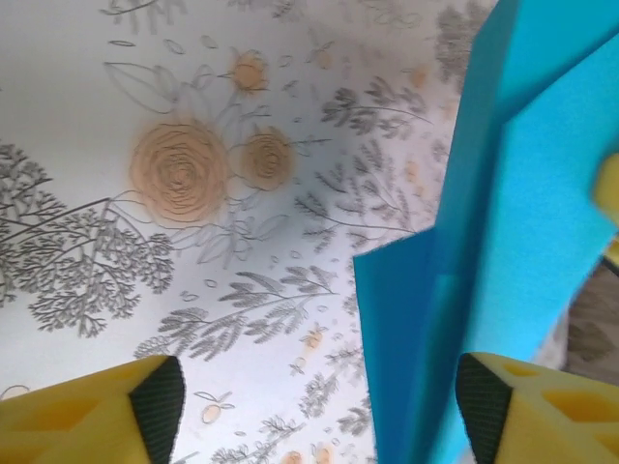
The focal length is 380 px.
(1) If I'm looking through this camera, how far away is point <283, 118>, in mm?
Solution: 180
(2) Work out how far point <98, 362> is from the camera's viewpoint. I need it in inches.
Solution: 5.2
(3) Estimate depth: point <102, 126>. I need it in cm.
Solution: 12.7
